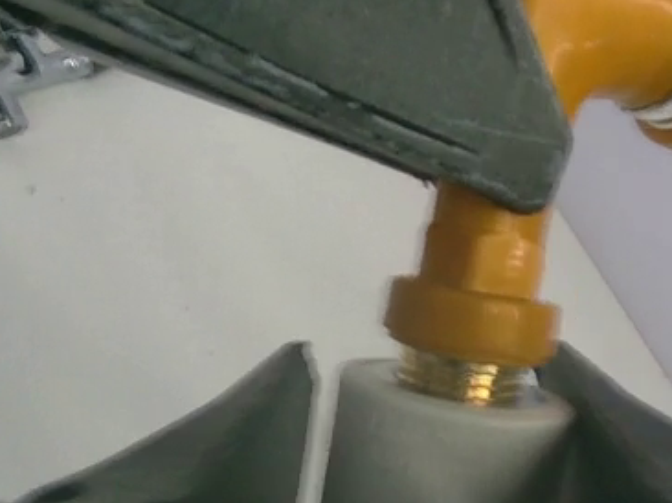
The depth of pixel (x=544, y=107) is 9.5 centimetres.
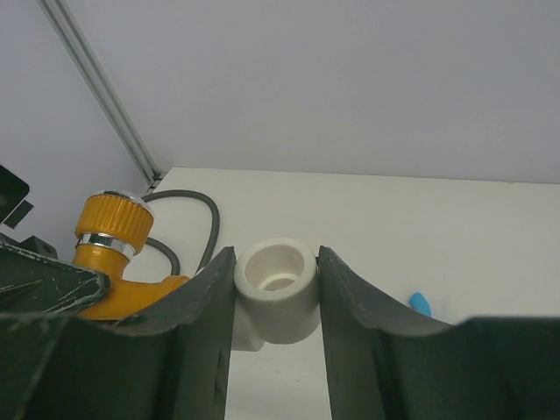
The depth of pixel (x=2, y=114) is 52.3 centimetres.
